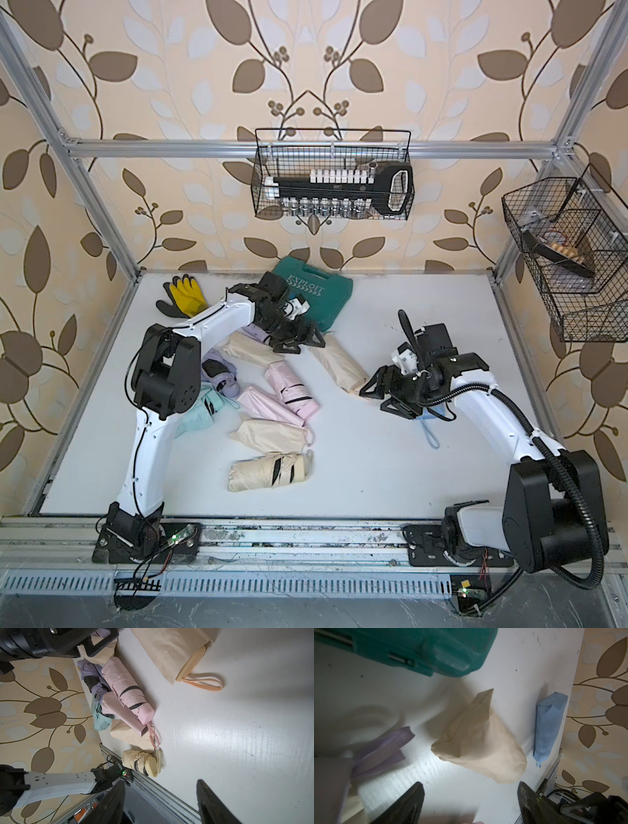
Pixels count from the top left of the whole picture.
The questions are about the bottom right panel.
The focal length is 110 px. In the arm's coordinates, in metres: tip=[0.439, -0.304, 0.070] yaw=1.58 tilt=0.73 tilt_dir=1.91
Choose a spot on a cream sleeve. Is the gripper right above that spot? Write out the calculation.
Cream sleeve: at (480, 743)
Going straight down, the gripper lands at: (444, 762)
Gap right in the picture: about 0.014 m
Gap up in the picture: about 0.033 m
Picture right, in the arm's axes = (cos(yaw), sin(yaw)) = (cos(1.58), sin(1.58)) = (-0.009, 1.000)
Picture up, in the arm's axes = (-sin(yaw), cos(yaw)) = (-1.000, -0.009)
Move = gap right * picture right + gap up * picture up = 0.014 * (-0.009, 1.000) + 0.033 * (-1.000, -0.009) = (-0.033, 0.014) m
Target = tip + move = (0.439, -0.304) + (-0.033, 0.014) = (0.406, -0.290) m
Distance to move = sqrt((-0.033)^2 + 0.014^2) = 0.036 m
Lined up (within 0.02 m)? 0.036 >= 0.02, so no
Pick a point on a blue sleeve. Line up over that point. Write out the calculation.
Blue sleeve: at (549, 726)
Going straight down, the gripper lands at: (444, 762)
Gap right in the picture: about 0.243 m
Gap up in the picture: about 0.008 m
Picture right, in the arm's axes = (cos(yaw), sin(yaw)) = (cos(1.58), sin(1.58)) = (-0.009, 1.000)
Picture up, in the arm's axes = (-sin(yaw), cos(yaw)) = (-1.000, -0.009)
Move = gap right * picture right + gap up * picture up = 0.243 * (-0.009, 1.000) + 0.008 * (-1.000, -0.009) = (-0.010, 0.243) m
Target = tip + move = (0.439, -0.304) + (-0.010, 0.243) = (0.429, -0.061) m
Distance to move = sqrt((-0.010)^2 + 0.243^2) = 0.243 m
Lined up before the move (within 0.02 m)? 0.243 >= 0.02, so no
